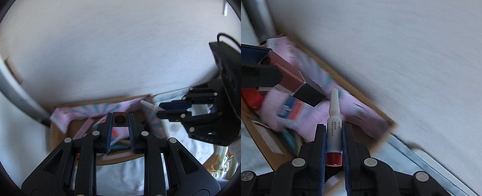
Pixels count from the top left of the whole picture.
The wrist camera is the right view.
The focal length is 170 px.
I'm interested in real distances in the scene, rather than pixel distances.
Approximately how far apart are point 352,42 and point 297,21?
138 mm

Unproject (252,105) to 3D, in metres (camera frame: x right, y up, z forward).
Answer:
(-0.199, -0.017, 0.263)

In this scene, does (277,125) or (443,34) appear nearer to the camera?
(443,34)

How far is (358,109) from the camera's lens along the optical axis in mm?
261

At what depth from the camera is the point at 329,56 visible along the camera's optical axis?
0.287 meters

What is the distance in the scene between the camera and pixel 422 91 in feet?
0.623

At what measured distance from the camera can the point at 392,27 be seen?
0.162 m

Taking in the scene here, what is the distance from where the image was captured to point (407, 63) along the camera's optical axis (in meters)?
0.181

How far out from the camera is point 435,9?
0.383 ft

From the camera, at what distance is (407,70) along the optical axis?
0.188 meters

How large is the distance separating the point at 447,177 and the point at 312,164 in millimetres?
273

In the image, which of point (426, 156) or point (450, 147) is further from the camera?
point (426, 156)

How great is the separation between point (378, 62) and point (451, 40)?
0.105 m

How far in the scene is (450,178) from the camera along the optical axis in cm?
24.5

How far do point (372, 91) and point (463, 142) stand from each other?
0.159 meters

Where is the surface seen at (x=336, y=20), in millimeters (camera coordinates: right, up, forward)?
(-32, 107, 212)

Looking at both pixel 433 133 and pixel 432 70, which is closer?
pixel 432 70
